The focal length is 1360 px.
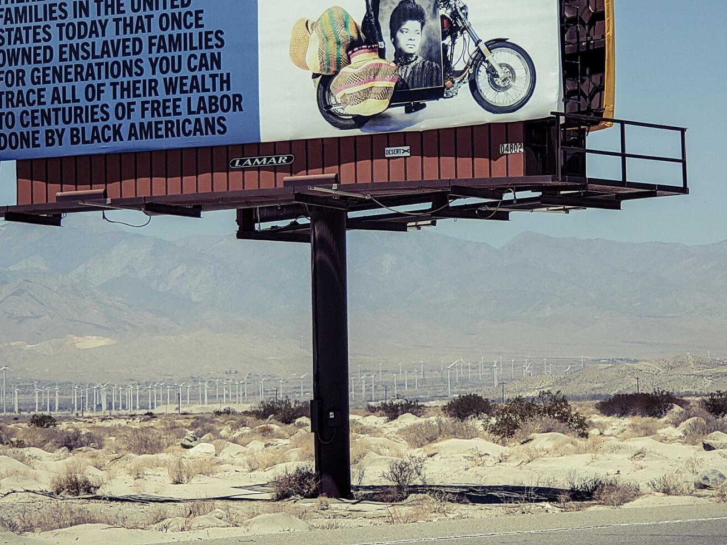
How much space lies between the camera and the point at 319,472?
23228 mm

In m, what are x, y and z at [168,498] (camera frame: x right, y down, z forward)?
(-3.79, 4.38, 26.27)

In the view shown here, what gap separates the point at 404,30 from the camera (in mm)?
22501

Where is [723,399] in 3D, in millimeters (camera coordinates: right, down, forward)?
(15089, 5329, 57283)

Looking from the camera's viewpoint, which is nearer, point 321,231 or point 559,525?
point 559,525

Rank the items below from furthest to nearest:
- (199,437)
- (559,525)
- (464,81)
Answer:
(199,437)
(464,81)
(559,525)

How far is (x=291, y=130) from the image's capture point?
22.9 metres

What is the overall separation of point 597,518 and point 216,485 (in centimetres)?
1188

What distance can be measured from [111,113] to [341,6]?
4.59m

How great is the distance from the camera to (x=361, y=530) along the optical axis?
18605 mm

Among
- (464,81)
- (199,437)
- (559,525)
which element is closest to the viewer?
(559,525)

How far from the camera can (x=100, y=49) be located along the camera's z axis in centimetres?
2410

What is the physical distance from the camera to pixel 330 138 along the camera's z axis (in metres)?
22.9

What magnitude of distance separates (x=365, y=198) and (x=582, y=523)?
7.23 meters

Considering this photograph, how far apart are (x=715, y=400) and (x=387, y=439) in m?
19.7

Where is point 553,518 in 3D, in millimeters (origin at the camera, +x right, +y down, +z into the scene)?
(2744, 3545, 19661)

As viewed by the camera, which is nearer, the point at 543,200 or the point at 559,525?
the point at 559,525

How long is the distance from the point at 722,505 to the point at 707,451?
43.5 ft

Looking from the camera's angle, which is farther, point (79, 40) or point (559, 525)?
point (79, 40)

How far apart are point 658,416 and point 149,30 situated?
37.3 meters

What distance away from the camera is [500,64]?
72.0 feet

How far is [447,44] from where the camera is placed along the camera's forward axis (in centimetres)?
2236

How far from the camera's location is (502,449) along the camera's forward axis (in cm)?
3551
